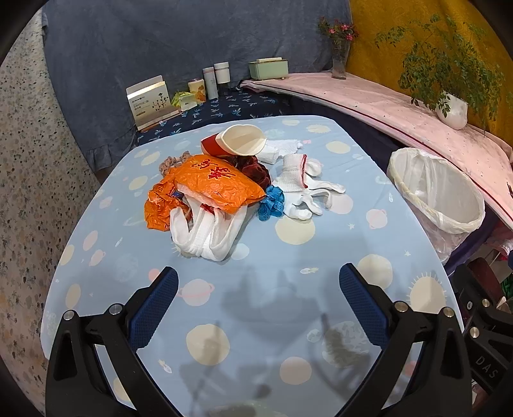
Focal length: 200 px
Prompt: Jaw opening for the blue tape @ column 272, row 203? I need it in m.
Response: around 0.034 m

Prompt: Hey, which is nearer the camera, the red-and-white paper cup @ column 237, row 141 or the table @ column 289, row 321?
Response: the table

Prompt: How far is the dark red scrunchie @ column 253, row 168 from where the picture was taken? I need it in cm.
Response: around 27.2 cm

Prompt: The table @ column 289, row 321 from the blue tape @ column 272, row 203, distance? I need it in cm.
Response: around 15.2 cm

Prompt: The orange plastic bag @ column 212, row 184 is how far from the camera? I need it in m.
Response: around 0.243 m

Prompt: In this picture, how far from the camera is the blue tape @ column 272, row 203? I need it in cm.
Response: around 26.5 cm

